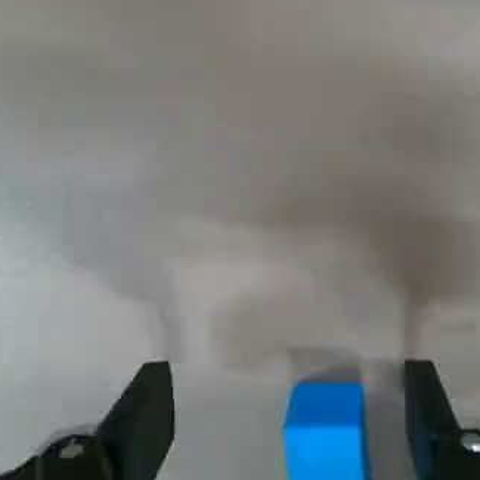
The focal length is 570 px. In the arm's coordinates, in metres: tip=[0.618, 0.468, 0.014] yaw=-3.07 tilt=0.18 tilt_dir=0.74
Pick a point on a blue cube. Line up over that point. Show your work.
Blue cube: pixel (327, 432)
Going straight down, the gripper lands at: (292, 377)
Error right in the image ≈ 0.012 m
Error up in the image ≈ -0.004 m
Image right, in the arm's axes = (cos(yaw), sin(yaw)) = (cos(-3.07), sin(-3.07)) = (-0.997, -0.072)
Image up, in the arm's axes = (-sin(yaw), cos(yaw)) = (0.072, -0.997)
Move = error right · image right + error up · image up = 0.012 · (-0.997, -0.072) + (-0.004) · (0.072, -0.997) = (-0.012, 0.003) m
Goal = tip + move = (0.618, 0.468) + (-0.012, 0.003) = (0.606, 0.471) m
Length of the move = √((-0.012)² + 0.003²) = 0.012 m
Already lined up (within 0.02 m)? 0.012 < 0.02, so yes
